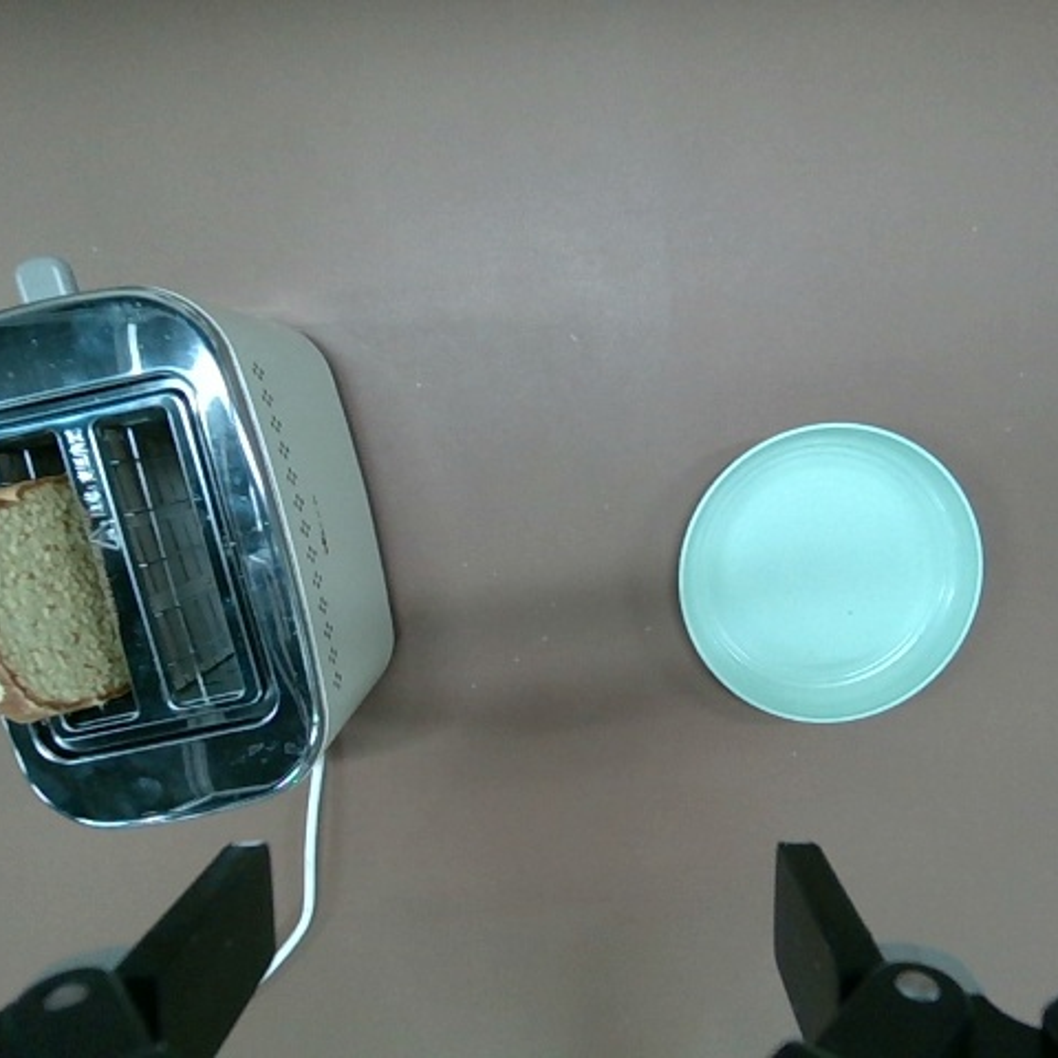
**Question:** Would a 110 mm slot accommodate the pale green plate widthwise? (Y/N)
**Answer:** N.

**Question:** Quick check: how far is the bread slice at pixel <23, 596> from the toaster at pixel <192, 424>, in mm? Leave out the unit.
**Answer:** 104

